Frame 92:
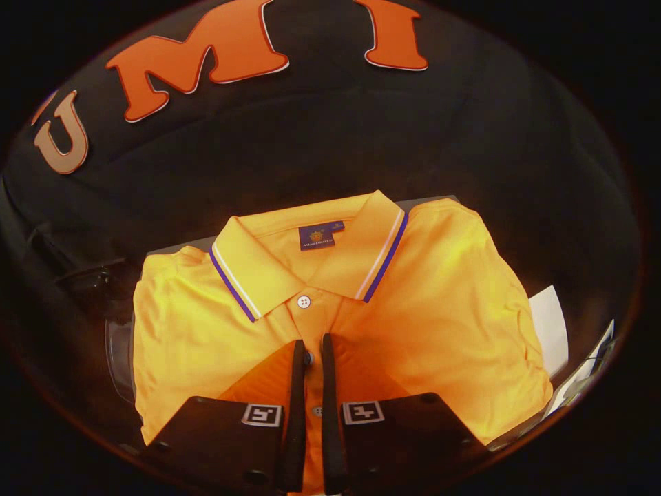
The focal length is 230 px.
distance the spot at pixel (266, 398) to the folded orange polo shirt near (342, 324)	0.091 meters.
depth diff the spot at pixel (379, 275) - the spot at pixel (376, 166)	-0.431 meters.
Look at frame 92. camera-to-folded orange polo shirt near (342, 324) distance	0.155 meters.
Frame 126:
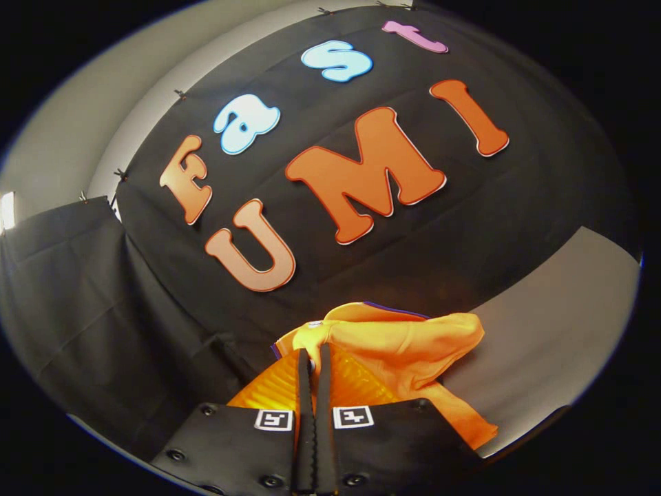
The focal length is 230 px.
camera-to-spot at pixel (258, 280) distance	0.815 meters.
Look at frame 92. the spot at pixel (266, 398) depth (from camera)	0.072 meters.
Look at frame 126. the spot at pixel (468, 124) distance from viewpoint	0.498 meters.
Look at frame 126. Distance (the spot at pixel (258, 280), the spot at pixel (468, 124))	0.972 meters.
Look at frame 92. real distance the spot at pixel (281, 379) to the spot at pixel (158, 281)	0.208 meters.
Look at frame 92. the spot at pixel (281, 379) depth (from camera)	0.090 meters.
